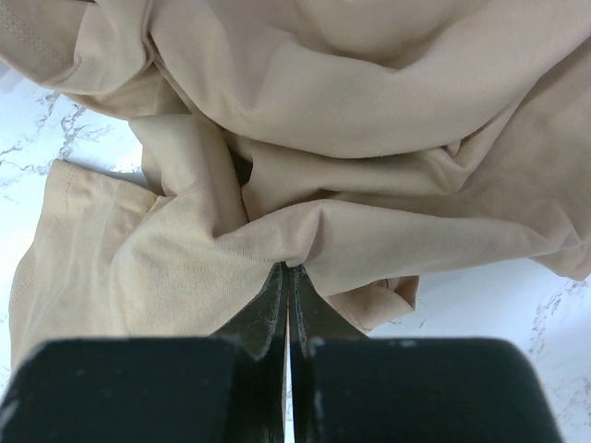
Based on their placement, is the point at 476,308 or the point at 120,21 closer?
the point at 120,21

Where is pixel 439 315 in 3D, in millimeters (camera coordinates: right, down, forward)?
(89, 57, 220)

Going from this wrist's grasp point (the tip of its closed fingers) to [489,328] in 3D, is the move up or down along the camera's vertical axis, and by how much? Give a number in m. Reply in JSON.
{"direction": "down", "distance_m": 0.044}

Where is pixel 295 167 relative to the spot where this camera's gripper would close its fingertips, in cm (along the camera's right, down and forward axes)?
(0.2, -4.4, 0.5)

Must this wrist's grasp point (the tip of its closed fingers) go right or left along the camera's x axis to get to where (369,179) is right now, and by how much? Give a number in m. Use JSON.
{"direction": "right", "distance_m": 0.034}

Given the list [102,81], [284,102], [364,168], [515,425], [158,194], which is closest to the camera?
[515,425]

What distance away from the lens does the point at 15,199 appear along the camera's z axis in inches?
9.02

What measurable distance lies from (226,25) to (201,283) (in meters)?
0.097

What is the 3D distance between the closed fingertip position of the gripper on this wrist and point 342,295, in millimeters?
54

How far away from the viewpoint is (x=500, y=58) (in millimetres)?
123

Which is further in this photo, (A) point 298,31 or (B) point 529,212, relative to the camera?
(B) point 529,212

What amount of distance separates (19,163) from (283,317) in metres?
0.224

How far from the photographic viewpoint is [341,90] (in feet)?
0.420

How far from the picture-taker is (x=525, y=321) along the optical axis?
217 mm

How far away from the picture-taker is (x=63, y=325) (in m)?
0.231

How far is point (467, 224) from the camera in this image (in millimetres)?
143

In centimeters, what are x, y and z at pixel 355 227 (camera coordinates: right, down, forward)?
(2.3, 0.2, 13.8)

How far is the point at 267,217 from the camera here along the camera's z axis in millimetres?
136

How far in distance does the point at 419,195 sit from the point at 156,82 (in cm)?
14.2

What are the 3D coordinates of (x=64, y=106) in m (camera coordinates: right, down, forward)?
(-0.138, -0.070, 0.215)

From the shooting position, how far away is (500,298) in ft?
0.707

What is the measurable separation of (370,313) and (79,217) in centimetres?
18.1

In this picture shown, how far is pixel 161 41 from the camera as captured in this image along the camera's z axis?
13.7cm

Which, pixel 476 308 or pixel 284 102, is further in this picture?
pixel 476 308

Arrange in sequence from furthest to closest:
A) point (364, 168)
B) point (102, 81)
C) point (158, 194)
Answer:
point (158, 194), point (102, 81), point (364, 168)

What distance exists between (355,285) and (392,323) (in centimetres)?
8.2

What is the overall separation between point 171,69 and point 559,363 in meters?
0.268
